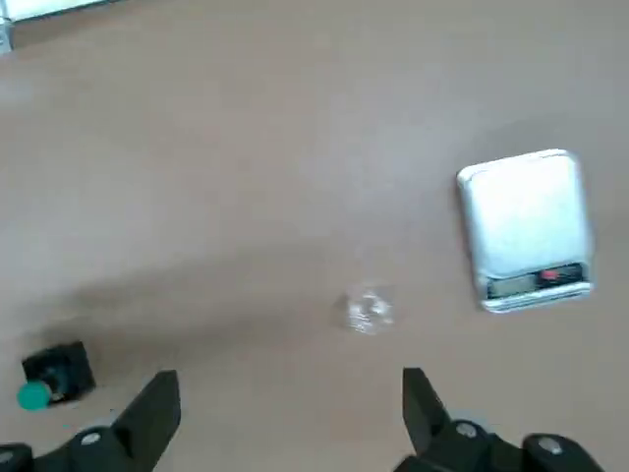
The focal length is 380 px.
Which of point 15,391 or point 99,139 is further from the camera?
point 15,391

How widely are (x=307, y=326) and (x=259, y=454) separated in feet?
0.688

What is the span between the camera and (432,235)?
0.531 metres

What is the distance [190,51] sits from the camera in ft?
1.706

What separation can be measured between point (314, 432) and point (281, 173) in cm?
38.1

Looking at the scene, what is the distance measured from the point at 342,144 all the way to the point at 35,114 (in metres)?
0.435

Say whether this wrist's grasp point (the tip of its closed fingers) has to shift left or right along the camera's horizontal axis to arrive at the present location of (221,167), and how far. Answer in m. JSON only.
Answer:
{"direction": "left", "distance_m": 0.123}

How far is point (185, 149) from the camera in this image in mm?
531

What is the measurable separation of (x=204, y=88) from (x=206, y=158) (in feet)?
0.314

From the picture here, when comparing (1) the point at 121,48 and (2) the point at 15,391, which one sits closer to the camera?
(1) the point at 121,48

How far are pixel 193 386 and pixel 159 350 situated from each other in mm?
73

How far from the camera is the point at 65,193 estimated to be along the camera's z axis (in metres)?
0.541

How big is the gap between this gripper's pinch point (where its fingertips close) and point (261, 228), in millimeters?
393

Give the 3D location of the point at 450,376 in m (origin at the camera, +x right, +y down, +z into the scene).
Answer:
(0.195, 0.200, 0.547)

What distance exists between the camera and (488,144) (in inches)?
20.40

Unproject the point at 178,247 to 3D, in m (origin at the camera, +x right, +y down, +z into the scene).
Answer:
(-0.196, 0.014, 0.543)

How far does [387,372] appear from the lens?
1.802 ft

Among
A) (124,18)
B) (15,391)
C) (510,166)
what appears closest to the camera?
(510,166)

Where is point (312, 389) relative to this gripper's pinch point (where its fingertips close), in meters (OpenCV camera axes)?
(0.003, 0.168, 0.399)

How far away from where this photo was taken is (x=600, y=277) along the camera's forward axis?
52.9 cm

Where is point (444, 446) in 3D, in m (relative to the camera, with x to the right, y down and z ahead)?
(0.031, 0.050, 0.090)

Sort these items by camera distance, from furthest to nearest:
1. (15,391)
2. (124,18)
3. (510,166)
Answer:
(15,391), (124,18), (510,166)

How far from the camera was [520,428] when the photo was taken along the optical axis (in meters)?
0.549

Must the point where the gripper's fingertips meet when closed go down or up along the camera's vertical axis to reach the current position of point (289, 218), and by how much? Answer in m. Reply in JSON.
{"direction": "up", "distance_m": 0.081}

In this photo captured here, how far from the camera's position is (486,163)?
49.9cm

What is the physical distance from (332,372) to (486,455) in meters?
0.486
